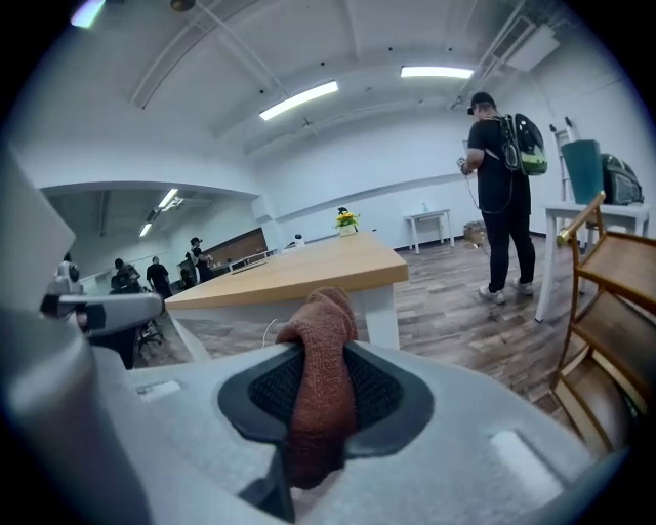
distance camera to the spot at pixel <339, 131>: 2.7 m
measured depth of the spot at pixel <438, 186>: 2.7 m
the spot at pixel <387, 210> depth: 3.1 m
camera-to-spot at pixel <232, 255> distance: 4.3 m
